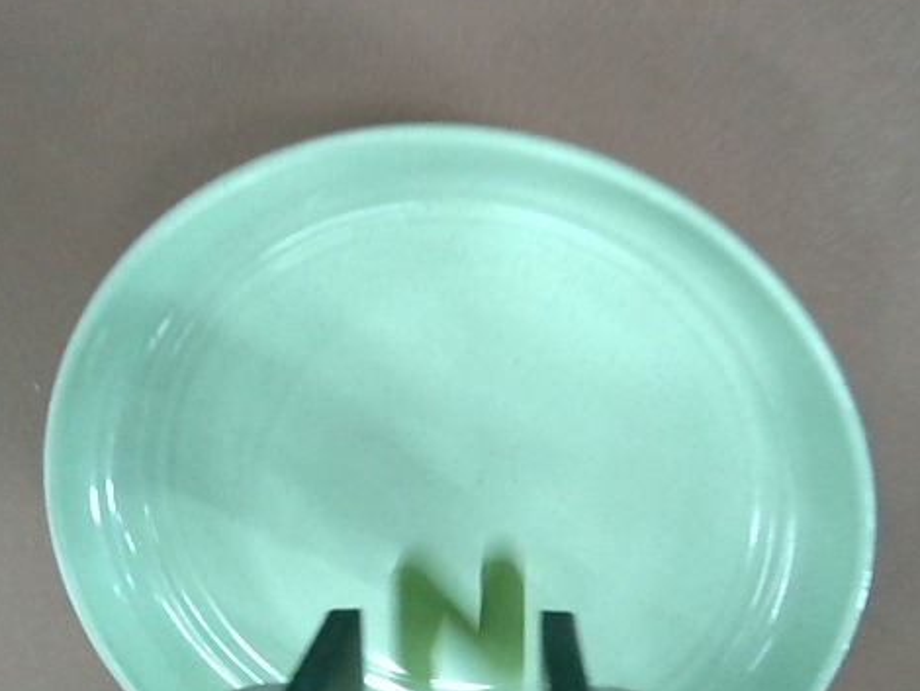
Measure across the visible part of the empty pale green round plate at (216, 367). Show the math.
Physical size ~ 19.3 cm
Edges: (86, 633), (812, 323)
Size in pixels = sqrt((812 - 86)**2 + (633 - 323)**2) = 789 px
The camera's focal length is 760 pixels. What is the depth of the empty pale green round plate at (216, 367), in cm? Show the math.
Distance from the camera = focal length * physical size / size in pixels = 760 * 19.3 / 789 = 18.6 cm
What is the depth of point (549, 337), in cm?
18.2
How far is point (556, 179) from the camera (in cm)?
15.3
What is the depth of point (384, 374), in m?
0.189
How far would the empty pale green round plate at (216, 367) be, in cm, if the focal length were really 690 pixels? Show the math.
Distance from the camera = focal length * physical size / size in pixels = 690 * 19.3 / 789 = 16.9 cm
